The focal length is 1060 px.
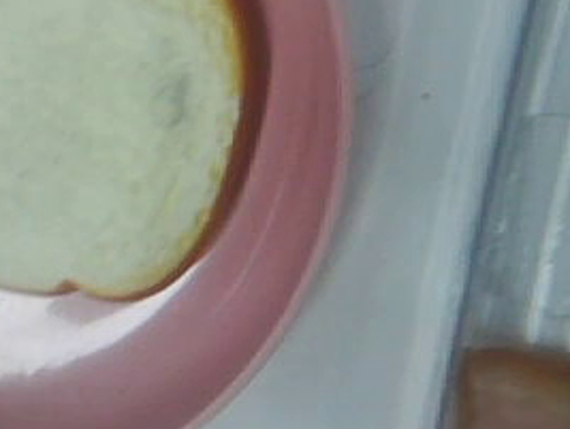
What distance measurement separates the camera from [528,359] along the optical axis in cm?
29.5

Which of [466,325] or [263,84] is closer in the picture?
[263,84]

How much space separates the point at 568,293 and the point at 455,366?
0.118ft

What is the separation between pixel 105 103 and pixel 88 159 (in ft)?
0.049

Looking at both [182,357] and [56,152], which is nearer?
[56,152]

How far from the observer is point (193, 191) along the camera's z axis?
0.889ft

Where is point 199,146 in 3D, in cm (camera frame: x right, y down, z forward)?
(-2.2, -1.7, 26.8)

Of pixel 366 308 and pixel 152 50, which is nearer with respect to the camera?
pixel 152 50

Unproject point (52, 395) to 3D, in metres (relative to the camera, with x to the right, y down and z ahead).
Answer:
(-0.065, 0.051, 0.303)

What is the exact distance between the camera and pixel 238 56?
26.5 cm

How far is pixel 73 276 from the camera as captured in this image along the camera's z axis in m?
0.277

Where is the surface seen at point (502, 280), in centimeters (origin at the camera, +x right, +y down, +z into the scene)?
(5.9, 1.7, 29.8)

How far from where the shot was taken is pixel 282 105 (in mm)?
281

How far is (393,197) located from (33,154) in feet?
0.321

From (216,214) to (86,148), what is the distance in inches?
1.50

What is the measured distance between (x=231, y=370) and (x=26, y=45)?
0.099m

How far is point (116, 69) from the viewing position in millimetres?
264

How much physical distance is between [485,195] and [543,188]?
1.5 centimetres

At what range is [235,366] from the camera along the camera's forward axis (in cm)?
28.1

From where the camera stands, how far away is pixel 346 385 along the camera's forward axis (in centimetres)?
30.6

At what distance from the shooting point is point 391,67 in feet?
0.944
